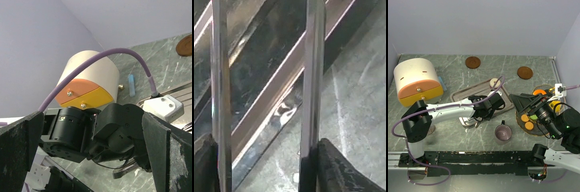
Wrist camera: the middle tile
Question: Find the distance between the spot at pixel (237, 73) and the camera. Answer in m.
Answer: It's about 0.218 m away.

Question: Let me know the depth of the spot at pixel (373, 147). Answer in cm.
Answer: I'd estimate 22.3 cm.

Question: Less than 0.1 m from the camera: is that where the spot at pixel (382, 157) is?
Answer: No.

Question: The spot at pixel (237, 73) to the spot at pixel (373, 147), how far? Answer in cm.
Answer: roughly 8.3 cm

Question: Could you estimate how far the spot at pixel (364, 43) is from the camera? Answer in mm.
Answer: About 207 mm from the camera.

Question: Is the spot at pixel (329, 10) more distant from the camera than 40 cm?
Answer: No.

